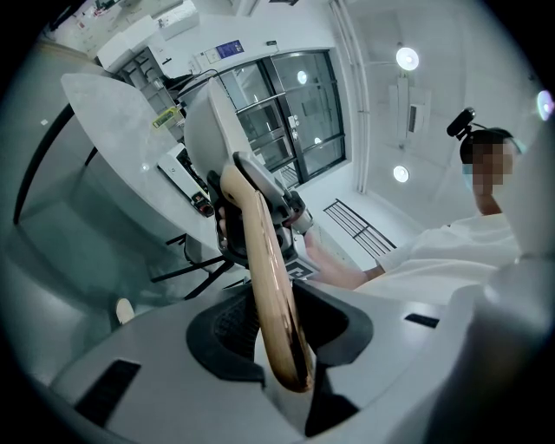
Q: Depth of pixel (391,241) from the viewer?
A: 2.903 m
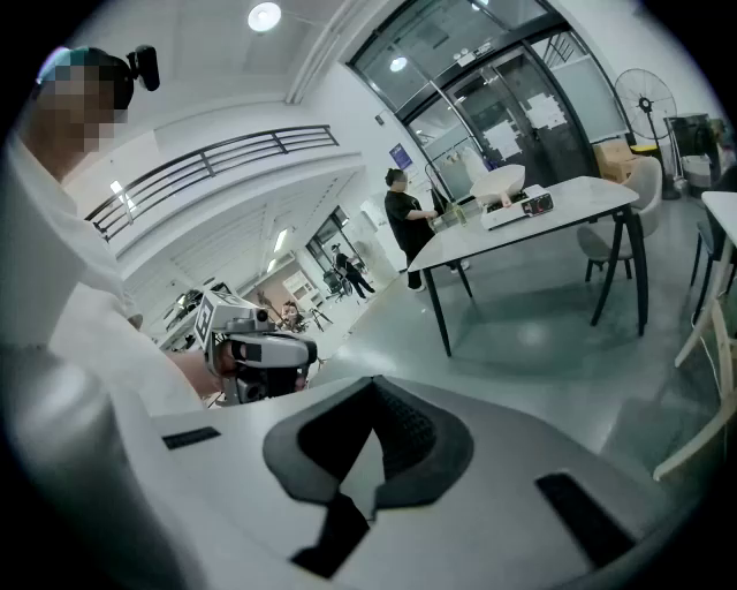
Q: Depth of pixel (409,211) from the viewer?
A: 1.800 m
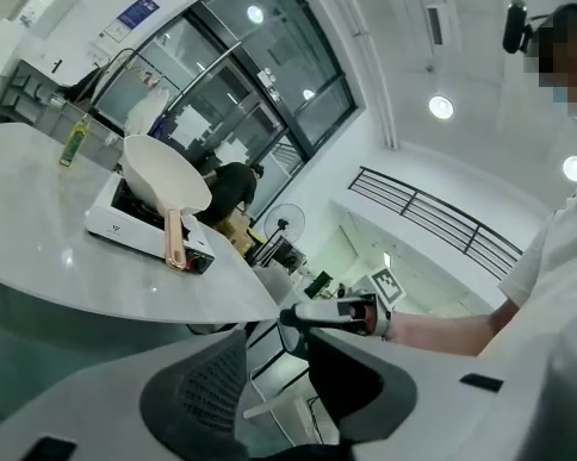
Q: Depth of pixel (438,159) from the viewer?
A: 3.275 m
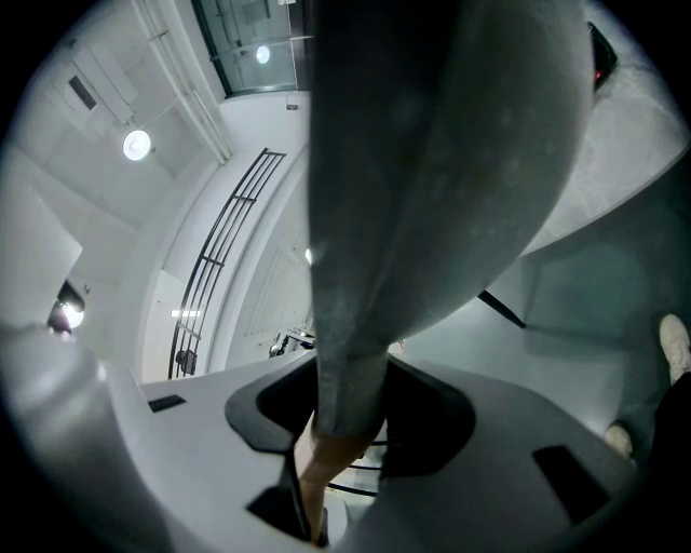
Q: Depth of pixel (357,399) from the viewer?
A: 0.077 m
